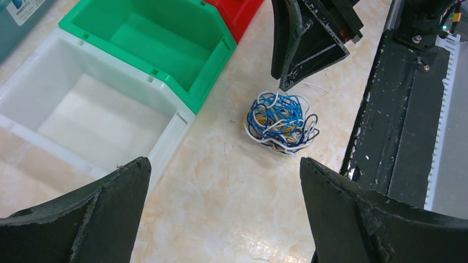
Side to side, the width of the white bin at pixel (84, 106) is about 5 in.
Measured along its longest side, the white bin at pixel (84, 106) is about 7 in.
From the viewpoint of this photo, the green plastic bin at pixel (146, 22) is 16 in away.
